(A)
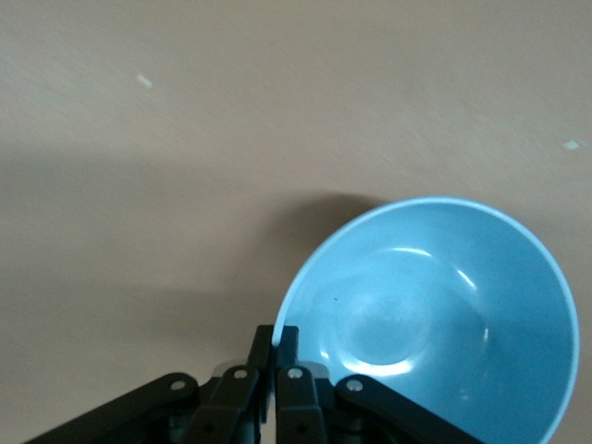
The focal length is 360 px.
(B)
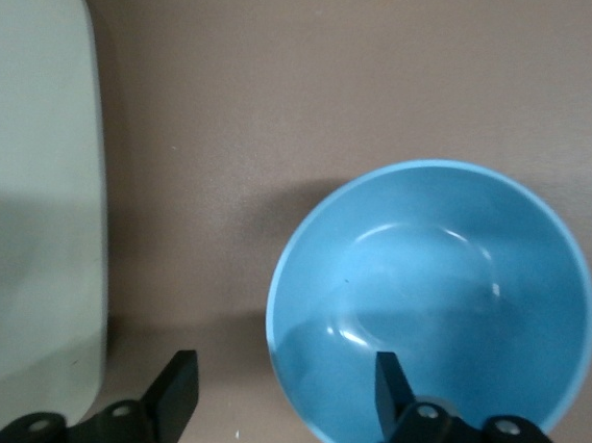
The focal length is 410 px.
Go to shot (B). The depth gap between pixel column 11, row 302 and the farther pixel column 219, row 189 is 83mm.
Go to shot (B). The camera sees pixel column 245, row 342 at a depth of 225mm.
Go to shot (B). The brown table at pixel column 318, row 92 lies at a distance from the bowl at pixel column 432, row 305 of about 129mm.
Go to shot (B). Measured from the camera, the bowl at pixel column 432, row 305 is 207mm away.
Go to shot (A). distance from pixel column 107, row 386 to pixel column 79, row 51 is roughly 183mm
